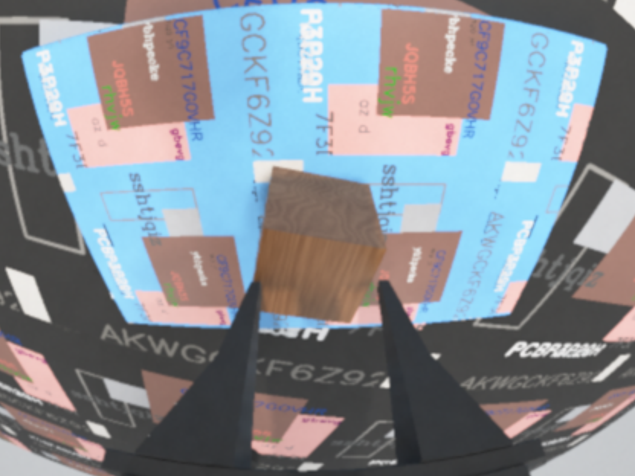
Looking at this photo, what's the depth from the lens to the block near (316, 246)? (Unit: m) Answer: Around 0.117 m.
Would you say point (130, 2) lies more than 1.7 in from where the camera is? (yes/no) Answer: yes
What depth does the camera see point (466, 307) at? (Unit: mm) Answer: Around 206 mm.
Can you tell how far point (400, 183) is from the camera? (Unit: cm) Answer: 15.0 cm or so.
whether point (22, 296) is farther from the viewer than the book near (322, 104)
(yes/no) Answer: yes
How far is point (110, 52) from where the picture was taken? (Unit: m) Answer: It's about 0.109 m away.
